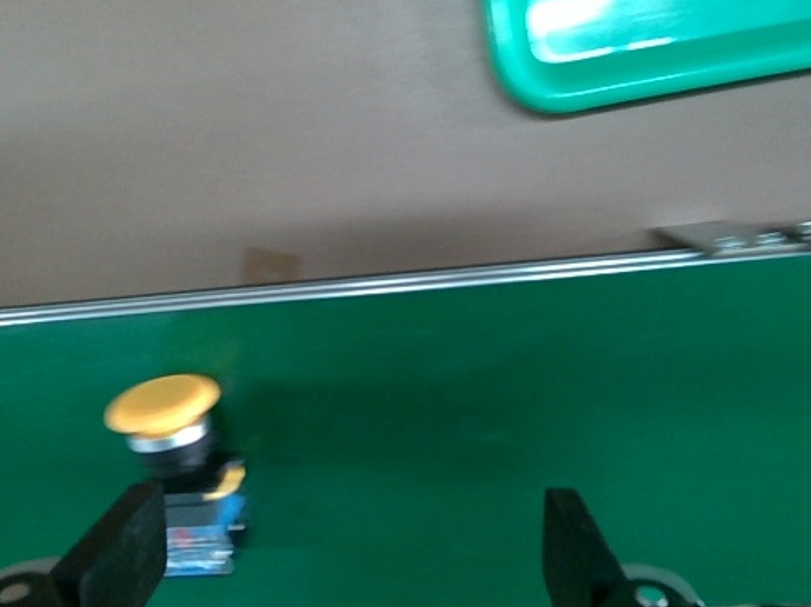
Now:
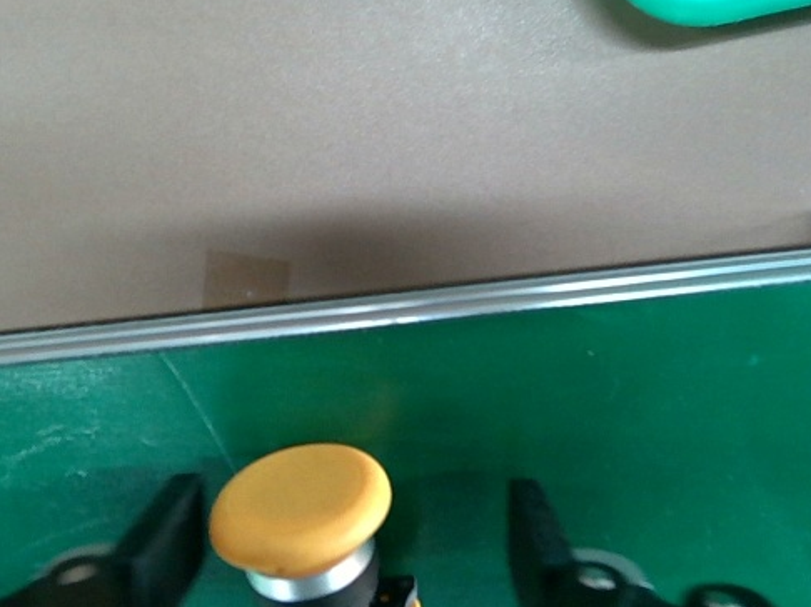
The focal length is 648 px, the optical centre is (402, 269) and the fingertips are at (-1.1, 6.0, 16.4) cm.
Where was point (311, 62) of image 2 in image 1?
[315, 124]
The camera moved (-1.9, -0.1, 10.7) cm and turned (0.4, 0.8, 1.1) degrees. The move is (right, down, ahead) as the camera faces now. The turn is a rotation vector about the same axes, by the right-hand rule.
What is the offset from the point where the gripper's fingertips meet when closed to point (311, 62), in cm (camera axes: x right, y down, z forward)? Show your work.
In image 1: (315, 124)
Lens distortion: small
Corrected for the turn = (315, 124) rotated by (-0.4, -0.8, -1.1) degrees = (303, 130)
Shift in y = 130 - 62 = 68 px
Pixels from centre = 130 - 269 = -139 px
Depth = (focal length * move down - pixels from centre * move ahead) / shift = (648 * (-0.1) - (-139) * 10.7) / 68 = (-64.8 - (-1487.3)) / 68 = 1422.5 / 68 = 20.9 cm
Right of the camera = (x - centre x) * depth / focal length = (311 - 402) * 20.9 / 648 = -2.9 cm
Down from the camera = (y - centre y) * depth / focal length = (62 - 269) * 20.9 / 648 = -6.7 cm
Offset = (right, down, depth) - fingertips = (-2.9, -6.7, 20.9) - (-1.1, 6.0, 16.4) = (-1.8, -12.7, 4.5) cm
Between the fingers? no
